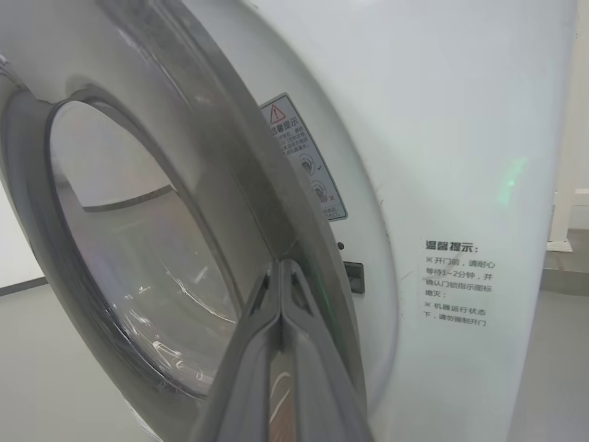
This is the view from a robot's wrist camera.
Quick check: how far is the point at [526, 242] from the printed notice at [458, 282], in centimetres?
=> 3.8 cm
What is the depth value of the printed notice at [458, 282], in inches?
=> 6.7 in
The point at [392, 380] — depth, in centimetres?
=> 21.7 cm
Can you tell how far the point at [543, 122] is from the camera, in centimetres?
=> 13.4 cm
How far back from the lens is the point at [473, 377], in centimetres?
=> 18.5 cm
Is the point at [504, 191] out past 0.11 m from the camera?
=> Yes
